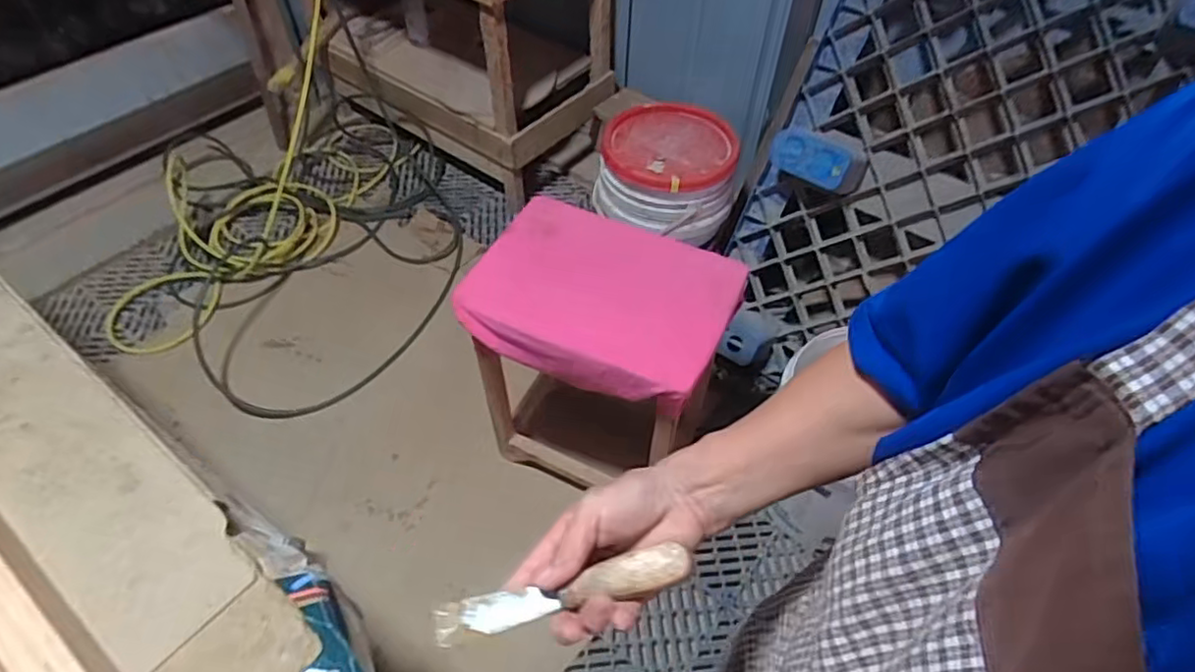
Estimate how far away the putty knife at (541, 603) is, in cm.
40.1
